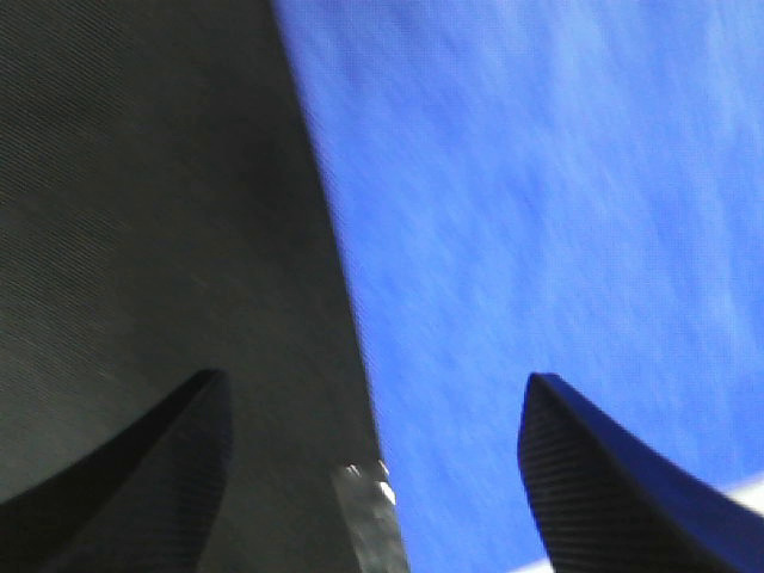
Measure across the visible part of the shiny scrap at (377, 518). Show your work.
Real size ≈ 2.7 cm
Endpoints: (348, 526), (396, 514)
Size in the image = √((396 - 348)² + (526 - 514)²) = 49 px
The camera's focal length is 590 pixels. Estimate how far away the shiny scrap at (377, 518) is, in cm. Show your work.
Distance from the camera = focal length · real size / size in the image = 590 · 2.7 / 49 = 32.5 cm
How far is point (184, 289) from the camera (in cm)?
28.0
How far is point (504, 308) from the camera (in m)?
0.302
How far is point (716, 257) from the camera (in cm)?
30.9
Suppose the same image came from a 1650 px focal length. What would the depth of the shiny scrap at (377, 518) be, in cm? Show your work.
Distance from the camera = focal length · real size / size in the image = 1650 · 2.7 / 49 = 90.9 cm
